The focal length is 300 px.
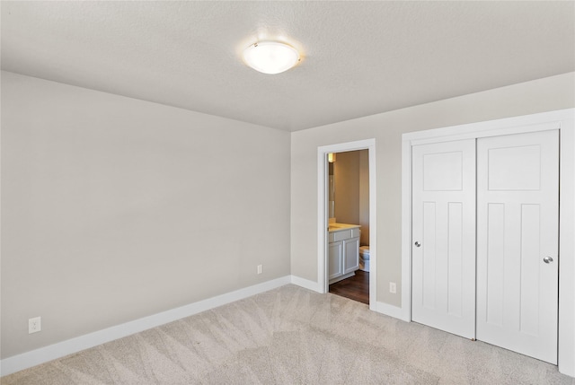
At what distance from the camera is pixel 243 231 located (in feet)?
13.0

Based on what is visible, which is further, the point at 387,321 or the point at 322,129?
the point at 322,129

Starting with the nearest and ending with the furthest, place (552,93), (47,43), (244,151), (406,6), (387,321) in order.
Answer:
(406,6) < (47,43) < (552,93) < (387,321) < (244,151)

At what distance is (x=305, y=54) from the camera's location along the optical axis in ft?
6.63

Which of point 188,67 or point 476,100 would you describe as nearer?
point 188,67

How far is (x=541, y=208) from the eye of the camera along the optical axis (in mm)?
2504

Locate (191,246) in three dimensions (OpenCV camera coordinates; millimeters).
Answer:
(-1112, 626, 3439)

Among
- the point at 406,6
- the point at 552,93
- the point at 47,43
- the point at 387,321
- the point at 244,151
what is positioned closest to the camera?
the point at 406,6

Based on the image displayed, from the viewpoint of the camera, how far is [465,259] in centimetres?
292

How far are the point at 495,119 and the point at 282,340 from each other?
2844 millimetres

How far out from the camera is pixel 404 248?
10.8ft

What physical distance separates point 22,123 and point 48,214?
76cm

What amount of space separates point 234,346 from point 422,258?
213 centimetres

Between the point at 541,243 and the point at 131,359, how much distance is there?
3.62 m

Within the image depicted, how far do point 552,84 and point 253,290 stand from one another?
12.5 ft

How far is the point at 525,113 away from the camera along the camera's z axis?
2.54 metres

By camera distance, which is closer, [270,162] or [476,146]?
[476,146]

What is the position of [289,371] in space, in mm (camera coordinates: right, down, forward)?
(18, 1436, 2377)

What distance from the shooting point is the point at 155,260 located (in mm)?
3152

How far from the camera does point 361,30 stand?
174 centimetres

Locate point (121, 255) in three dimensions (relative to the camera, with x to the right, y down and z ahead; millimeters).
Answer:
(-1628, 618, 2906)

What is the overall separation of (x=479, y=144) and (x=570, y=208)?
2.84 feet

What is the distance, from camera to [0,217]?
2.28 m
